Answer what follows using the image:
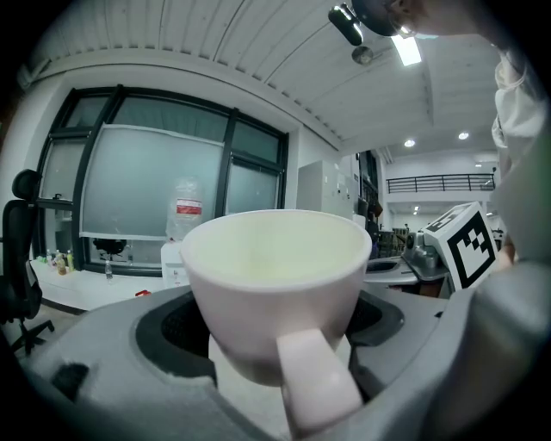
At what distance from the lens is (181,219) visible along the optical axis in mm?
770

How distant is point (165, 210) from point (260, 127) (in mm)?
1730

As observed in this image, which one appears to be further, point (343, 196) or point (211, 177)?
point (343, 196)

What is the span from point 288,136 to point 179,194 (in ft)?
6.244

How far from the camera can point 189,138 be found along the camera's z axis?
1.204 metres

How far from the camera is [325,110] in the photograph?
5.373ft

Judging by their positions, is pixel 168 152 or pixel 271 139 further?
pixel 271 139

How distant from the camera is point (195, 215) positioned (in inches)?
33.39

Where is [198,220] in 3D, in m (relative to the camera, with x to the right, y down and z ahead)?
(-0.570, 0.003, 0.878)

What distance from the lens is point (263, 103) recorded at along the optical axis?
1365mm

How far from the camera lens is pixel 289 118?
1616 millimetres

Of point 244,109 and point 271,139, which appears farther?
point 271,139

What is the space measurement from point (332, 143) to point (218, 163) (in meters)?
2.131

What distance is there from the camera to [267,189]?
185.8 cm

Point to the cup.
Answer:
(275,288)

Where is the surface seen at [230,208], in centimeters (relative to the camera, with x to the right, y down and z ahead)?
(-56.1, -14.5, 155.3)

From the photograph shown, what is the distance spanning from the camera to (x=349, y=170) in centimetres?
273.6

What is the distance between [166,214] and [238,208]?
33.07 inches
